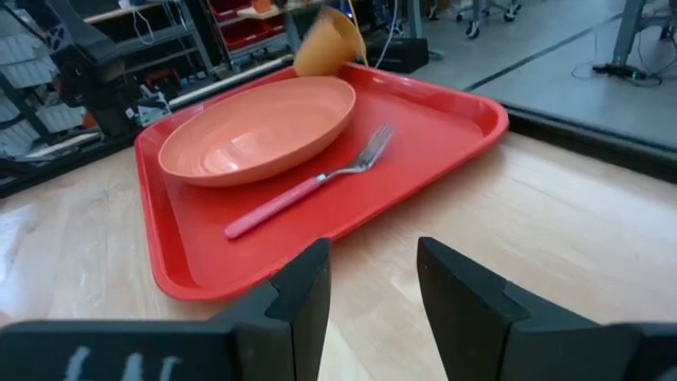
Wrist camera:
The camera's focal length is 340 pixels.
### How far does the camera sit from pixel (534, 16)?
338.2 cm.

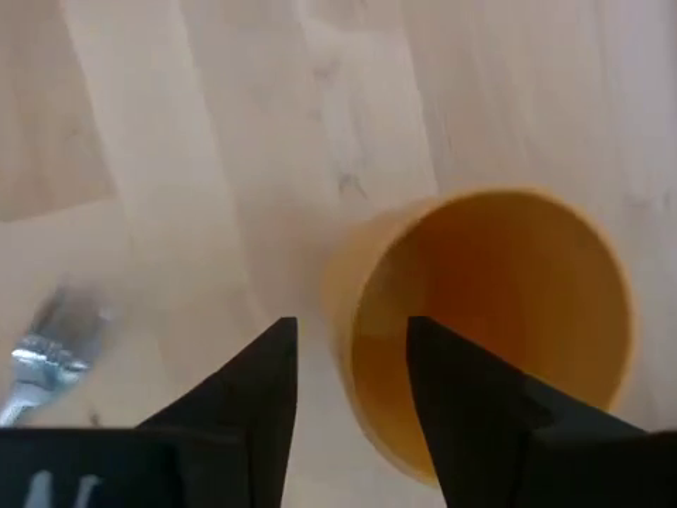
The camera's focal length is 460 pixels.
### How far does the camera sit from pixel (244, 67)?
19.0 cm.

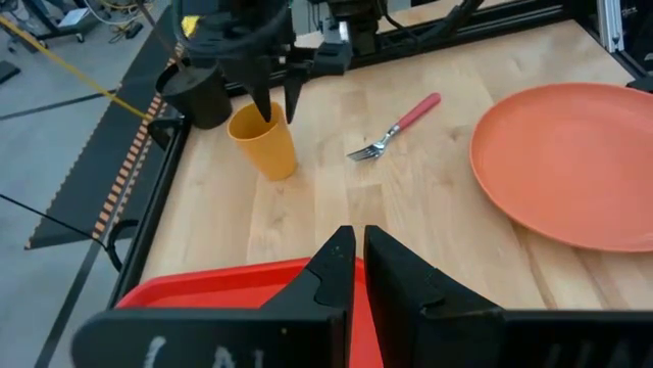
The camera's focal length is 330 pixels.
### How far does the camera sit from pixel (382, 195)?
44.1 cm.

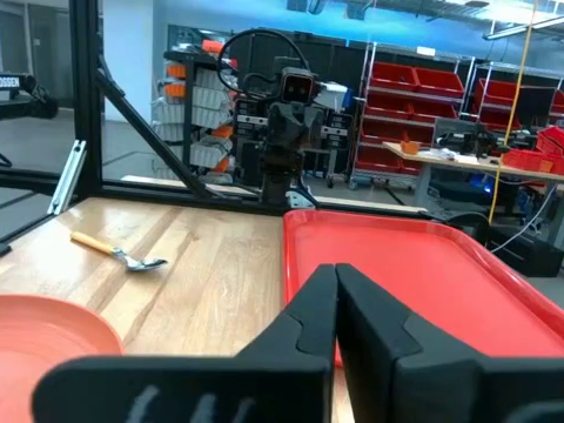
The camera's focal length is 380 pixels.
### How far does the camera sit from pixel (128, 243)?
55.6 cm.

